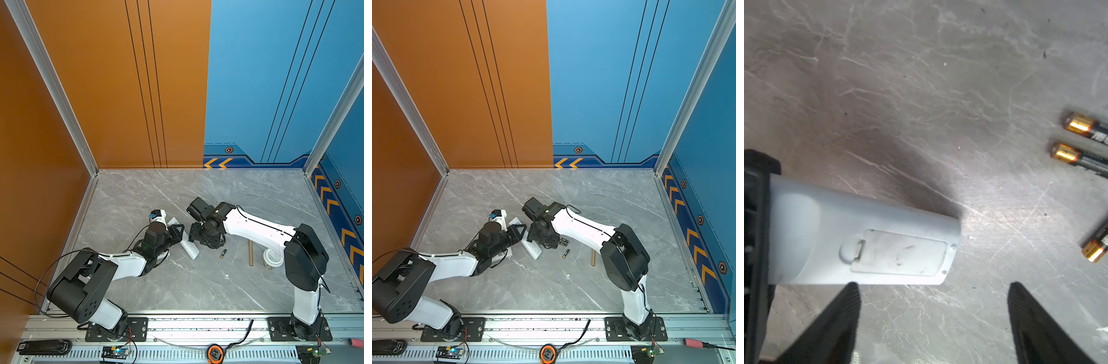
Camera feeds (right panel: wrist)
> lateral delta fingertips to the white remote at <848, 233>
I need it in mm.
46 millimeters left.
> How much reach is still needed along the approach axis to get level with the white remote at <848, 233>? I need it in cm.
2.4 centimeters.
